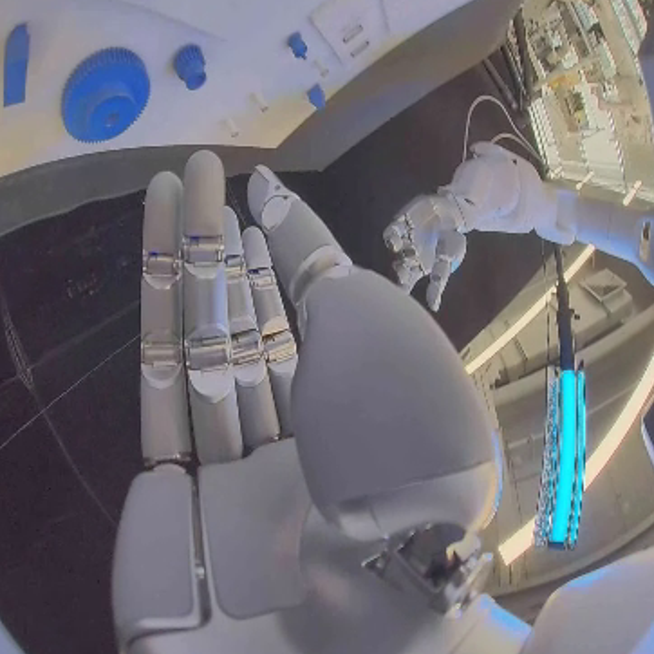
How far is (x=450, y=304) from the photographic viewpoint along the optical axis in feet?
3.797

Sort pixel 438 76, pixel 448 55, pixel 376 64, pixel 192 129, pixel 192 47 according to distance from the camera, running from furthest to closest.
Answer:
pixel 438 76
pixel 448 55
pixel 376 64
pixel 192 129
pixel 192 47

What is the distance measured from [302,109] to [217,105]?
6.39 inches

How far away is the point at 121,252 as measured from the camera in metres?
0.530

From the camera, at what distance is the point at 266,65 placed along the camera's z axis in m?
0.172

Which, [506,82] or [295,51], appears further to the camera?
[506,82]

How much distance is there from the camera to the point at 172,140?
0.184 meters

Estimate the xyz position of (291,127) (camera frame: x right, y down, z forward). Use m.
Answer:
(-0.057, -0.258, 0.338)

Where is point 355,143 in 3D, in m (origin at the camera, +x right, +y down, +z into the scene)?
(0.096, -0.487, 0.714)

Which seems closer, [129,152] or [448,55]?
[129,152]

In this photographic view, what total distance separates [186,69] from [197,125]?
0.310 feet

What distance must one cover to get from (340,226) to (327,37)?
29.73 inches

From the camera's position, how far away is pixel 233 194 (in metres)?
0.875

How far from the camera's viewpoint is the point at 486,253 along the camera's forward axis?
3.589ft

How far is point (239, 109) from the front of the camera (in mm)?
213

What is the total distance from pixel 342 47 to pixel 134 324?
71.9 cm

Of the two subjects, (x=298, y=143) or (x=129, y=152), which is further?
(x=298, y=143)

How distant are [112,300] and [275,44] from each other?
0.663m

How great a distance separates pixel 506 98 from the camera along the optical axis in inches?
19.46

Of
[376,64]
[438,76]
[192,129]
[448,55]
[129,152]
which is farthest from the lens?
[438,76]

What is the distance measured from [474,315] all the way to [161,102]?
144.4cm

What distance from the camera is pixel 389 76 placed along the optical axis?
336 mm

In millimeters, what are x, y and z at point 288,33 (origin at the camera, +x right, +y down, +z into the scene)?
(-34, -202, 146)
